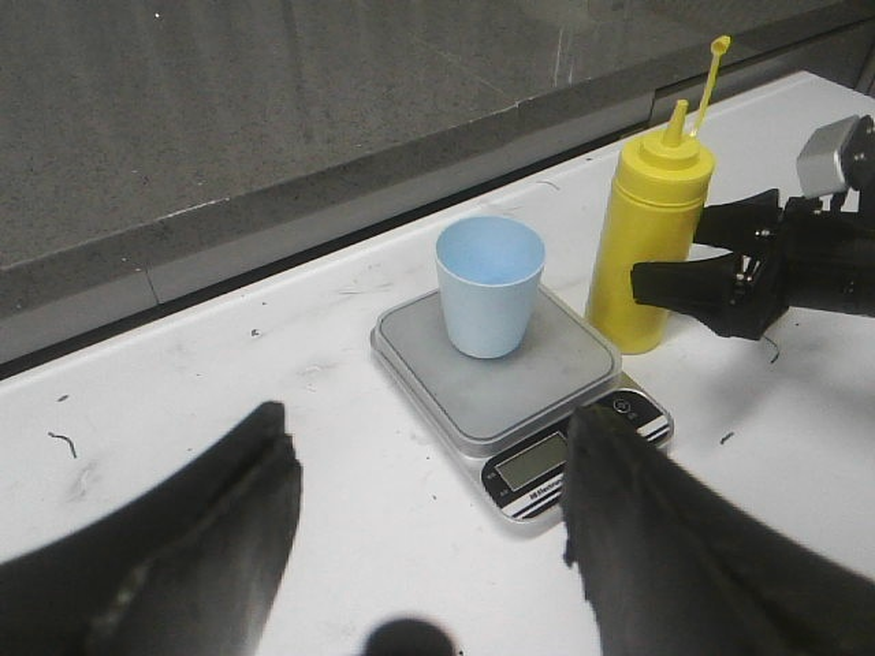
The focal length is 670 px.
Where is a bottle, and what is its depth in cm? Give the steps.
Position in the image: (663, 167)
Endpoints: (614, 178), (703, 202)
Size in the image = sqrt((703 - 614)^2 + (202 - 178)^2) = 92 px
Real size: about 5.9 cm
Distance = focal length * real size / size in the image = 670 * 5.9 / 92 = 43.0 cm
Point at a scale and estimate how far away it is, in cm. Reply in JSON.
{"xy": [499, 410], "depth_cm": 45.2}
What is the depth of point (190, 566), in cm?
7.5
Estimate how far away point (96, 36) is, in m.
0.780
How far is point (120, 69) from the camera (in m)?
0.715
